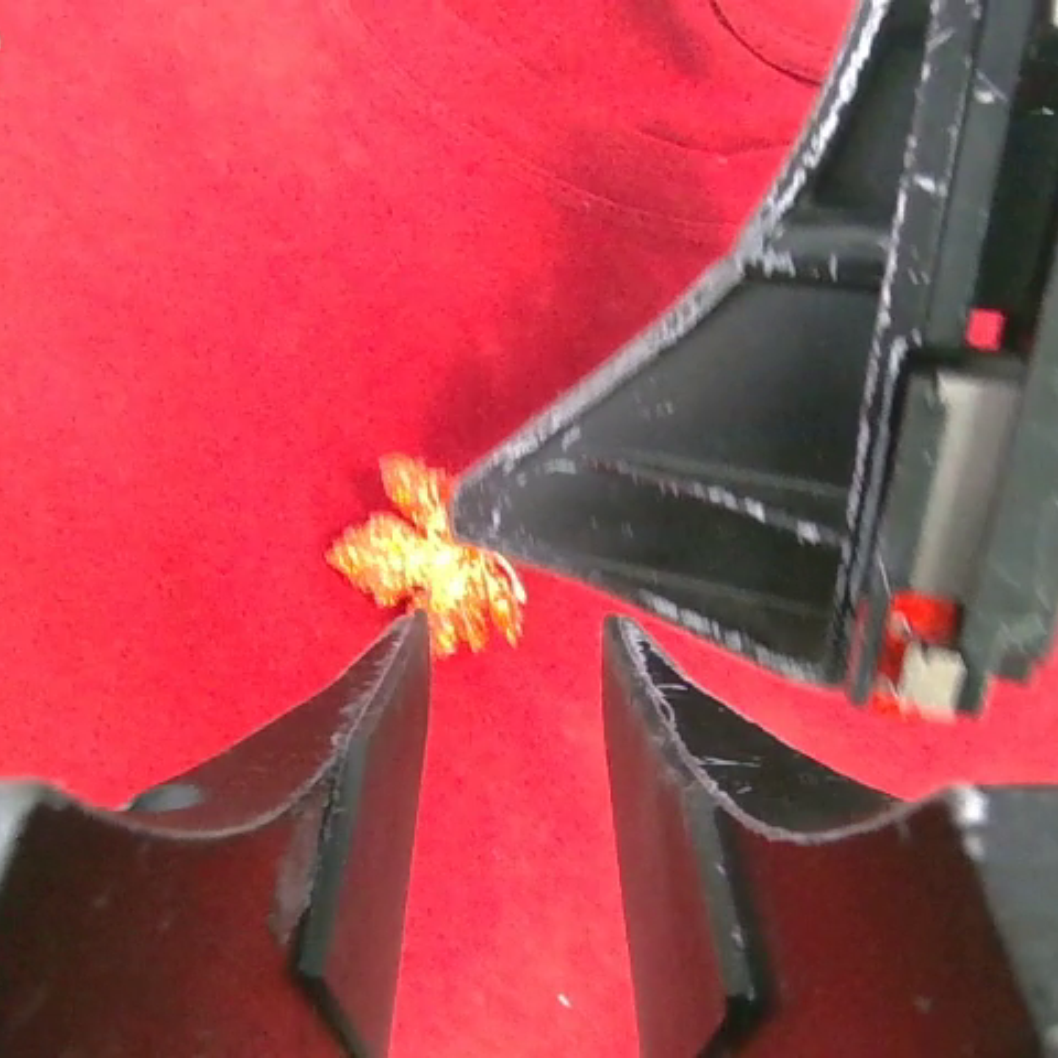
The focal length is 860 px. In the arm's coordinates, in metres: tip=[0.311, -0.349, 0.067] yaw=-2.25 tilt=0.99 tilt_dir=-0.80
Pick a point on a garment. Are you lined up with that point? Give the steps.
Garment: pixel (230, 252)
Going straight down, the gripper lands at: (477, 633)
Gap right in the image ≈ -0.058 m
Gap up in the image ≈ 0.087 m
Image right, in the arm's axes = (cos(yaw), sin(yaw)) = (cos(-2.25), sin(-2.25)) = (-0.628, -0.778)
Image up, in the arm's axes = (-sin(yaw), cos(yaw)) = (0.778, -0.628)
Move = gap right · image right + gap up · image up = -0.058 · (-0.628, -0.778) + 0.087 · (0.778, -0.628) = (0.104, -0.010) m
New position = tip + move = (0.311, -0.349) + (0.104, -0.010) = (0.415, -0.359) m
Length of the move = √(0.104² + (-0.010)²) = 0.104 m
Lined up (within 0.02 m)? 0.104 ≥ 0.02, so no
